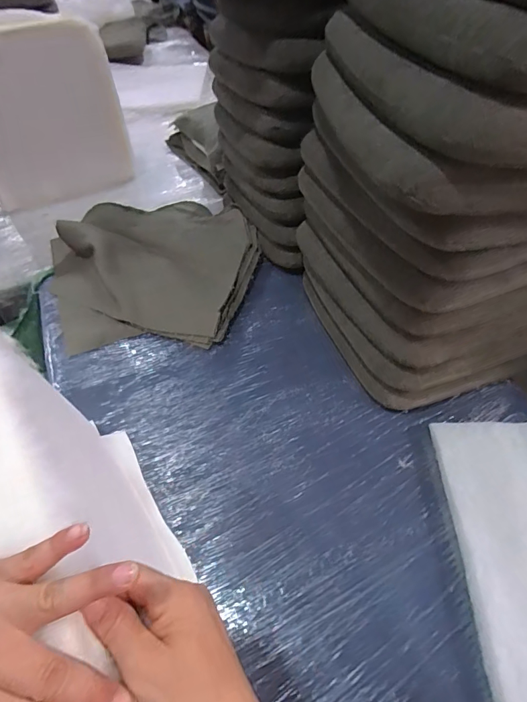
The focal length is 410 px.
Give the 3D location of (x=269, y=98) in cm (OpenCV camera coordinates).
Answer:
(1.1, -49.9, 81.8)

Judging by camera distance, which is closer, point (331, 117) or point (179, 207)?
point (331, 117)

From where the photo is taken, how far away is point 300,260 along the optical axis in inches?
40.27

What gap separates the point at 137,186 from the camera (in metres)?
1.385

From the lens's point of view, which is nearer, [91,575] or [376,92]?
[91,575]

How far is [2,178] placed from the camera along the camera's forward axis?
134.5 centimetres

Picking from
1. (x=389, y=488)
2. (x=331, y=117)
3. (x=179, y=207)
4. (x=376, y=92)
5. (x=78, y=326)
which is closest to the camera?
(x=376, y=92)

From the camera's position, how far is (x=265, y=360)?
2.959ft

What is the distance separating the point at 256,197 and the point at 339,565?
2.693 feet

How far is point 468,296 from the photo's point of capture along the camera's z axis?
62.1 centimetres

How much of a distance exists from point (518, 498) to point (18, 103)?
1.534 meters

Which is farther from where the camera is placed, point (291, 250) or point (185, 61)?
point (185, 61)

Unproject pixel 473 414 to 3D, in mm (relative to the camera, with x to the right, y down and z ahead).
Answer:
(409, 123, 806)

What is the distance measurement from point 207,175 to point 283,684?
1.365 meters

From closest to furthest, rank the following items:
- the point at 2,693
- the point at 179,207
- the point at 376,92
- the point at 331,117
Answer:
1. the point at 2,693
2. the point at 376,92
3. the point at 331,117
4. the point at 179,207

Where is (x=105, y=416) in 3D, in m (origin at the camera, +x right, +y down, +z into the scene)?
(-0.310, 0.130, 0.812)

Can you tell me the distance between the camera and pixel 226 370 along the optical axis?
882 millimetres

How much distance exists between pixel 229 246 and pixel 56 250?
0.531m

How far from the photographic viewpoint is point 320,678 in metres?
0.555

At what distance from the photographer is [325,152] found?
2.275 ft

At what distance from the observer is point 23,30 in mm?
1074

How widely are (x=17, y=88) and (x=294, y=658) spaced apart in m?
1.477

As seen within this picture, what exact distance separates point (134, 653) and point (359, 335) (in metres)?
0.633
